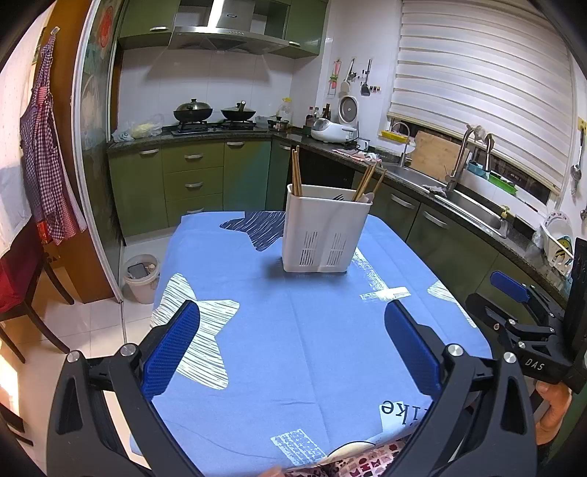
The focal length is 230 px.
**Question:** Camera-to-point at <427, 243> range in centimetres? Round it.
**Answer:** I'd say 83 centimeters.

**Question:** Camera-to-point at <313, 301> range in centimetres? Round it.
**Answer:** I'd say 37 centimeters.

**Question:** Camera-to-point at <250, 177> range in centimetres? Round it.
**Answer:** I'd say 177 centimeters.

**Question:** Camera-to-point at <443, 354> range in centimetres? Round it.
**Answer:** I'd say 6 centimeters.

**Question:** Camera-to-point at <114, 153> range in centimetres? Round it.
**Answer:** I'd say 105 centimeters.

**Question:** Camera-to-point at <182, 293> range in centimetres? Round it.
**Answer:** I'd say 34 centimeters.

